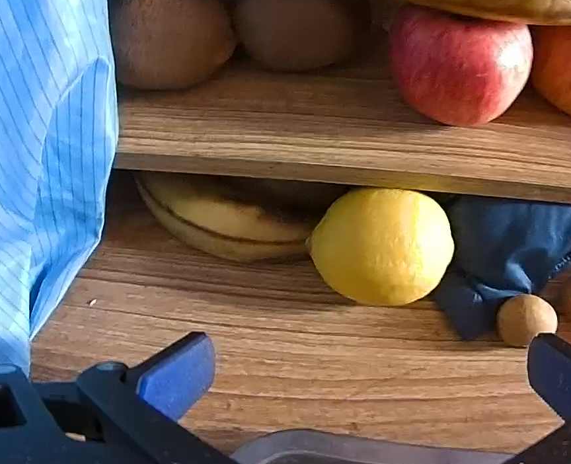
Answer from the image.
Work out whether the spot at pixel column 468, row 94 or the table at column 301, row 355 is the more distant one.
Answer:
That would be the table at column 301, row 355.
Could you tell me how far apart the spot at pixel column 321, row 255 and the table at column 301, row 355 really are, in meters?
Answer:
I get 0.05 m.
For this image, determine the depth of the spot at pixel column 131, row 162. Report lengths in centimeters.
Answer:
Its depth is about 22 cm.
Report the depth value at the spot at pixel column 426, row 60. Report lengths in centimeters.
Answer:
17 cm or so.
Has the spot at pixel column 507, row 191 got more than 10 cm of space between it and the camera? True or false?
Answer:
True
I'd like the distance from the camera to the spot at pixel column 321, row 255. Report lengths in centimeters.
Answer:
Around 22 cm.
